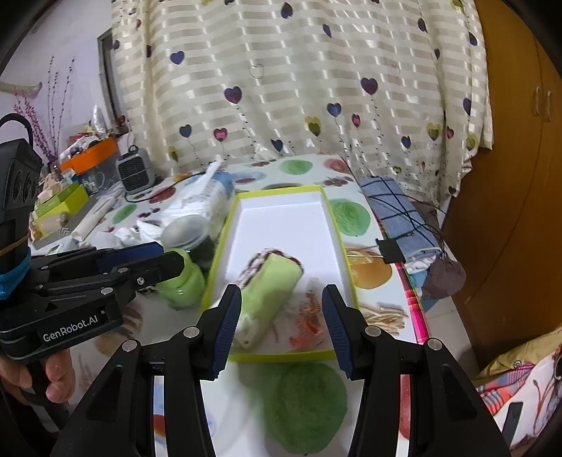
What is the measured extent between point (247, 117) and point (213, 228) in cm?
52.3

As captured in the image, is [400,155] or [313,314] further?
[400,155]

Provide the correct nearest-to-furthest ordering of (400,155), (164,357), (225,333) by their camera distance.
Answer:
(164,357), (225,333), (400,155)

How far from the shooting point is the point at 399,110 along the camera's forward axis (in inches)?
22.52

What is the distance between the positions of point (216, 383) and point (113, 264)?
142 millimetres

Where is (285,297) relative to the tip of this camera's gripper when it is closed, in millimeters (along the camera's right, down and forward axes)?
(5, 26, 84)

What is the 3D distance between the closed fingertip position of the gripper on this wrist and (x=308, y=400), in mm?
110

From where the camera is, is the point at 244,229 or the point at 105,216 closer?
the point at 244,229

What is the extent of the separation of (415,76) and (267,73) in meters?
0.508

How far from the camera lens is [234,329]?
0.102m

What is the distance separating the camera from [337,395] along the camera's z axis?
0.145 metres

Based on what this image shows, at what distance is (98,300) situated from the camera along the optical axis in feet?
0.222

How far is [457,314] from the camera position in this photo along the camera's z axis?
2.473 ft

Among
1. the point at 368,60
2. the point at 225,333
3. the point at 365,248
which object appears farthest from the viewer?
the point at 368,60

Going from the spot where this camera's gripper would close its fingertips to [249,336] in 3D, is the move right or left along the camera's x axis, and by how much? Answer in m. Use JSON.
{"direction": "left", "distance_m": 0.028}

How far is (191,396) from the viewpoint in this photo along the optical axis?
0.047 m

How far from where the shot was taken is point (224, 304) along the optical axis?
9.9 cm

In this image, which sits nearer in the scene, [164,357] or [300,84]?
[164,357]

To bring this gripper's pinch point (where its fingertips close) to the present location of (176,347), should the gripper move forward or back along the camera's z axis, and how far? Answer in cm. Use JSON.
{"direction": "back", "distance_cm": 6.3}

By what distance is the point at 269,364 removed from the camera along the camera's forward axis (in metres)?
0.179

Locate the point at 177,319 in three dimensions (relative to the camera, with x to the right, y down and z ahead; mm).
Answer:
(-124, 101, 228)

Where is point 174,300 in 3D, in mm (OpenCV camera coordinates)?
(-120, 74, 219)

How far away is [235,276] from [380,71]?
74.7 cm

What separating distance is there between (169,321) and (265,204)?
25.2 cm

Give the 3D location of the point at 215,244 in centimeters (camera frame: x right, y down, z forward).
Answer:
(-9.2, 1.2, 30.1)

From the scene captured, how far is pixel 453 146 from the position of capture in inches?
22.21

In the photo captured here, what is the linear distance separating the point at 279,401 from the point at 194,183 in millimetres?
353
